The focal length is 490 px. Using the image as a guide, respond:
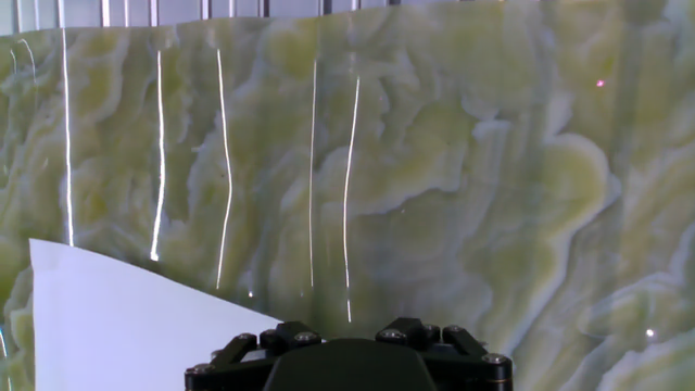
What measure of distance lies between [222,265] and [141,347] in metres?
0.096

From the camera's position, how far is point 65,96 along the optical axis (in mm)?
343

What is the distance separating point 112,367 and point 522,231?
307 millimetres

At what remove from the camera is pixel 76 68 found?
336 mm

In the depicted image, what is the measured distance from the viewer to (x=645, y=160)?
9.48 inches

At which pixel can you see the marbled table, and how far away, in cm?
[456,163], 26.6 cm

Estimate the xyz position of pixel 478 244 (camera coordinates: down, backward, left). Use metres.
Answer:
(0.023, -0.270, -0.070)

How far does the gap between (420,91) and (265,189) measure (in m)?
0.112

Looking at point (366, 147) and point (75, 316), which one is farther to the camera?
point (75, 316)

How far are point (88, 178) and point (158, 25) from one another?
0.119m

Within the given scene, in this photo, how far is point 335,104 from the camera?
0.930 ft

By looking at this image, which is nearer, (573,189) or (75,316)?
(573,189)

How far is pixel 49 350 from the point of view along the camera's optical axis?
385 mm

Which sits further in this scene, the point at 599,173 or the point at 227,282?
the point at 227,282

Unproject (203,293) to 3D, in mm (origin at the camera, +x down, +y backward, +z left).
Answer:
(61, -330, 99)

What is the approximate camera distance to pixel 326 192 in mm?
292

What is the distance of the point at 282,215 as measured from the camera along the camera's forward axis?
0.304 metres

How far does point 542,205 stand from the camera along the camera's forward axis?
0.258 m
